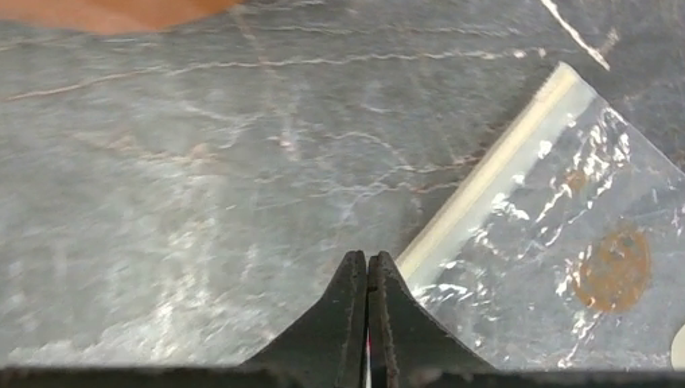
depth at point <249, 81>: 18.6 cm
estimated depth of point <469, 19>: 17.9 cm
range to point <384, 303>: 10.6 cm
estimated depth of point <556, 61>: 17.8 cm
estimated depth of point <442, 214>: 18.3 cm
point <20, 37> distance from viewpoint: 19.1 cm
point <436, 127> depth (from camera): 18.2 cm
